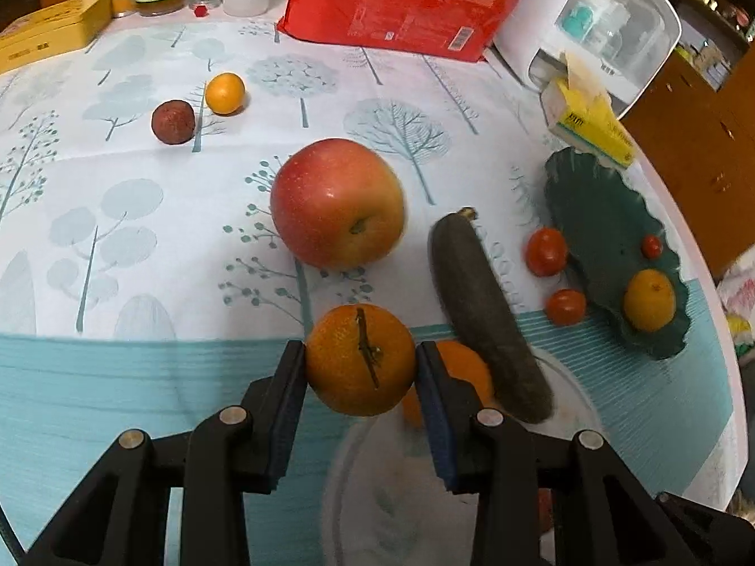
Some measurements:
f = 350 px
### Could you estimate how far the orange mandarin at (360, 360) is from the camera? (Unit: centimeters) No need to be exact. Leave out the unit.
10

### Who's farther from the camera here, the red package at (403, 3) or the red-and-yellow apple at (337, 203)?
red package

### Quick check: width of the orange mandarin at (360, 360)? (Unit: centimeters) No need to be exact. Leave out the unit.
3

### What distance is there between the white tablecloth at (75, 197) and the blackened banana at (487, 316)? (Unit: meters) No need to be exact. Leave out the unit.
0.27

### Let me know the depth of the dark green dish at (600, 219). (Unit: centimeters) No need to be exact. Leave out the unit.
30

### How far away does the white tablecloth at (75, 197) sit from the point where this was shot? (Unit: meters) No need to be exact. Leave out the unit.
0.17

